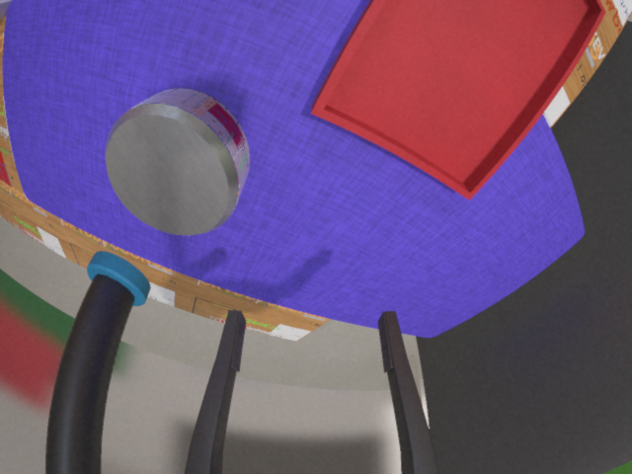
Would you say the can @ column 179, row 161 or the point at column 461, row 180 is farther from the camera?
The point at column 461, row 180
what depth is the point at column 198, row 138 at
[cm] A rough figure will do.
9cm
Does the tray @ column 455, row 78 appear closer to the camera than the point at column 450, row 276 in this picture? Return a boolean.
True
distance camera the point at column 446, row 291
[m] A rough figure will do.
0.25m
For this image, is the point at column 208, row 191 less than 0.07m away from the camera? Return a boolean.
False
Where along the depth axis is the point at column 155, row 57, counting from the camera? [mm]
88mm
